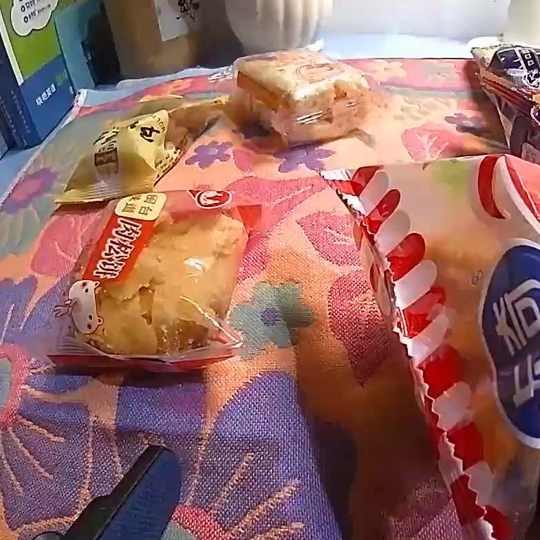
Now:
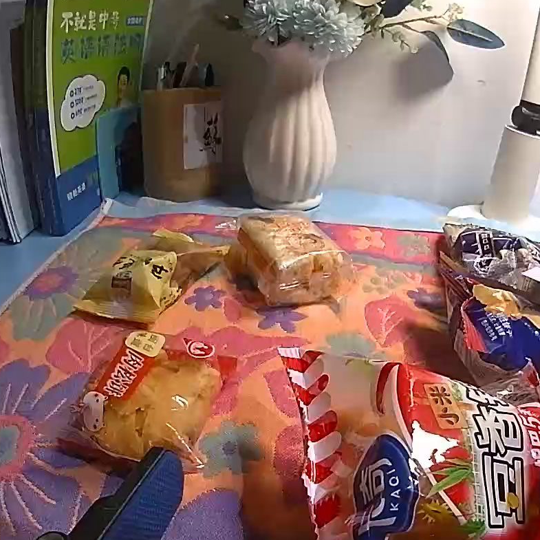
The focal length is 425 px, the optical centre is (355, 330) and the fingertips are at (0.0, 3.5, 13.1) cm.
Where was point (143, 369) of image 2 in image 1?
[142, 237]
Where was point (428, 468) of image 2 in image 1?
out of view
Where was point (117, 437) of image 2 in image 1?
[120, 332]
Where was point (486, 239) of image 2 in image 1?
[528, 54]
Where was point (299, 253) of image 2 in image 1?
[315, 81]
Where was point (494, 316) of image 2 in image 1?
out of view
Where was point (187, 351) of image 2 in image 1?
[196, 206]
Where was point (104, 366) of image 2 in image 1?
[91, 247]
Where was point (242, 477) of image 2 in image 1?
[293, 351]
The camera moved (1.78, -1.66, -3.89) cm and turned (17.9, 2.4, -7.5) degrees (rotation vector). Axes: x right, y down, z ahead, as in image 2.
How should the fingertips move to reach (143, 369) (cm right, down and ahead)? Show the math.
In image 1: (142, 237)
Lens distortion: too large to triangulate
Depth by eye ≈ 15.8 cm
Right of the camera ≈ -8.7 cm
Down from the camera ≈ 1.6 cm
From the fingertips = (right, down, depth) − fingertips = (-8.7, 1.6, 15.8) − (0.0, 3.5, 13.1) = (-8.7, -1.9, 2.7) cm
If I closed now, would that point be between the fingertips? no
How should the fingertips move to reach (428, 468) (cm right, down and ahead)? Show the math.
In image 1: out of view, so can't triangulate
Depth by eye ≈ 10.0 cm
Right of the camera ≈ 1.8 cm
Down from the camera ≈ 3.4 cm
From the fingertips = (right, down, depth) − fingertips = (1.8, 3.4, 10.0) − (0.0, 3.5, 13.1) = (1.8, -0.1, -3.1) cm
If I closed now, would that point be between the fingertips? maybe
